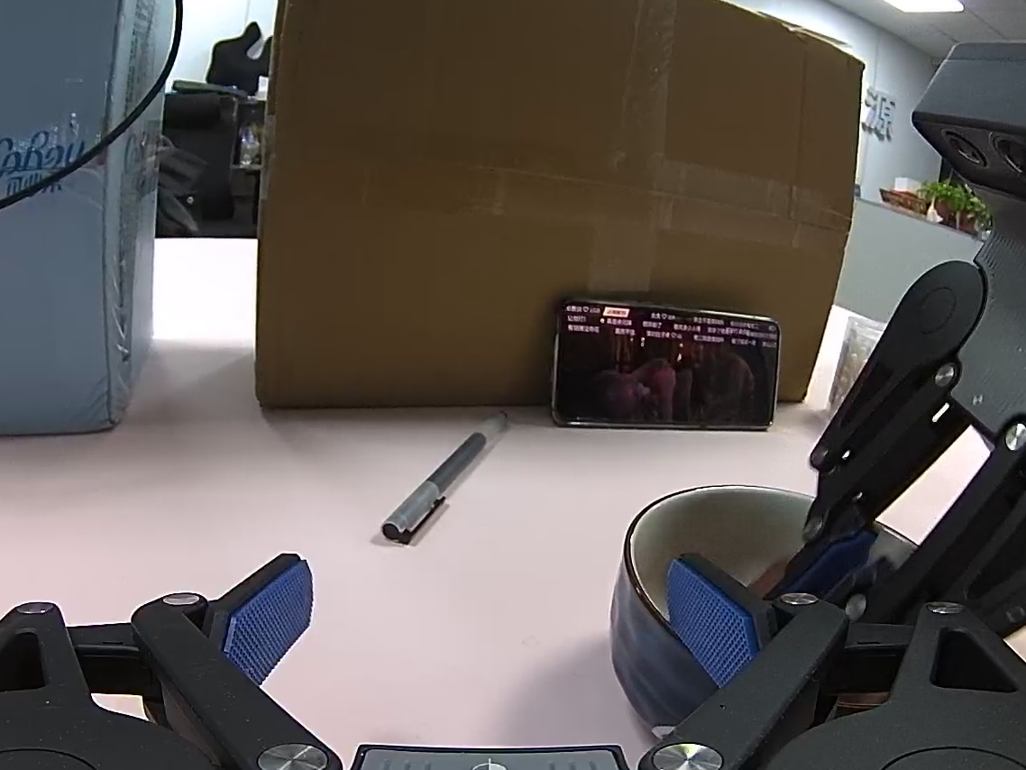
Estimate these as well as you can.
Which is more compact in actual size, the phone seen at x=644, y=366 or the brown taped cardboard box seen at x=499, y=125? The phone.
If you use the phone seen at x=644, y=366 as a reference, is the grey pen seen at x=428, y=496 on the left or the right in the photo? Left.
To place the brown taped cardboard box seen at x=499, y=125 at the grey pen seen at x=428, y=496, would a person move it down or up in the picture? Down.
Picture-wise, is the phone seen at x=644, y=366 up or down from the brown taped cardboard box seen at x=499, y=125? Down.
